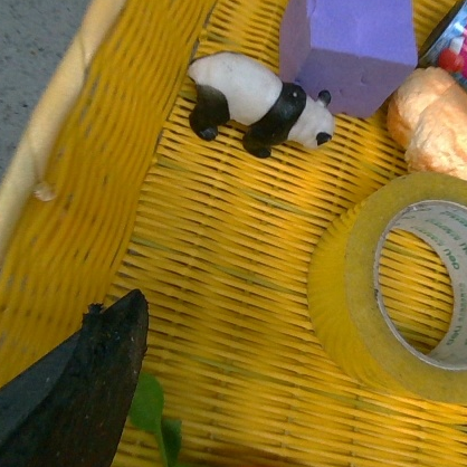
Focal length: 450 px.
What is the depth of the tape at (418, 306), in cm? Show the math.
True size ≈ 10.7 cm
Endpoints: (401, 391), (445, 175)
Apparent size = sqrt((445 - 401)^2 + (391 - 175)^2) = 220 px
Depth = focal length * true size / apparent size = 450 * 10.7 / 220 = 21.9 cm
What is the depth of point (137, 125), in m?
0.212
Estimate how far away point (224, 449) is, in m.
0.203
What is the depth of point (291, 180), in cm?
25.4
